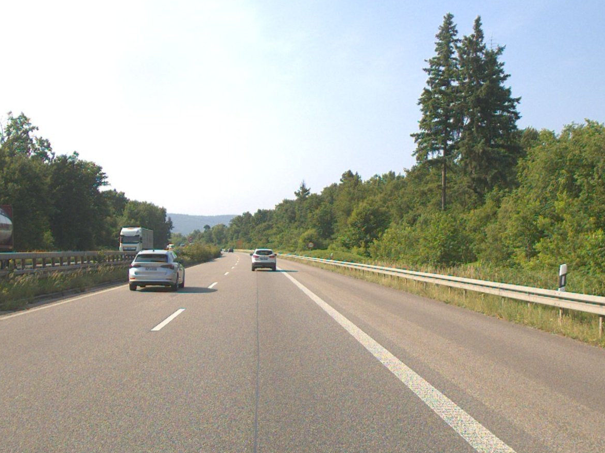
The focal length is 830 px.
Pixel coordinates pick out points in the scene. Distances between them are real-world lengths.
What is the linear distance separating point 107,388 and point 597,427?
203 inches

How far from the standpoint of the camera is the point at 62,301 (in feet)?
81.7

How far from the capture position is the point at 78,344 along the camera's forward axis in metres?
13.5

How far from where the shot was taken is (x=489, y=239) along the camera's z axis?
67884 millimetres

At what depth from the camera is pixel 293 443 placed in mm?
6753

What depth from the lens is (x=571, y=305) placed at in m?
16.3

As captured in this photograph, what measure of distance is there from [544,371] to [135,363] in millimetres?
5494

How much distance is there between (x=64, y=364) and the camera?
440 inches

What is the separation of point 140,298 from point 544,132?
1402 inches

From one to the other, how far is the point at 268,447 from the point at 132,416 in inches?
71.8

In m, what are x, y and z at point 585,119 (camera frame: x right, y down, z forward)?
(18.28, -6.60, 54.26)

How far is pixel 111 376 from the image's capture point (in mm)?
10081

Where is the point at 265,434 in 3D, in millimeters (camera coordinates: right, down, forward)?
(-311, 1695, 7042)

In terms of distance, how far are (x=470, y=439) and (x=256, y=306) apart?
16.4 m

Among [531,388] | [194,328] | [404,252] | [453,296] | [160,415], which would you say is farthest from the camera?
[404,252]

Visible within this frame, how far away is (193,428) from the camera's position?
7.25m

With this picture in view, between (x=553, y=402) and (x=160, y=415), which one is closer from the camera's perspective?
(x=160, y=415)

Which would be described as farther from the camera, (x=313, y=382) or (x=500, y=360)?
(x=500, y=360)

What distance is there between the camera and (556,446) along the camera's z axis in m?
6.74

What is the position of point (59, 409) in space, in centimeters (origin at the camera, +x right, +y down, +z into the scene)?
(-236, 170, 798)

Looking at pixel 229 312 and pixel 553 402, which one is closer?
pixel 553 402

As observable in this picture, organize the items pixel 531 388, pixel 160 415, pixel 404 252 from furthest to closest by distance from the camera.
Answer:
pixel 404 252
pixel 531 388
pixel 160 415

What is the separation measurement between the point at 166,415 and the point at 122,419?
42 cm
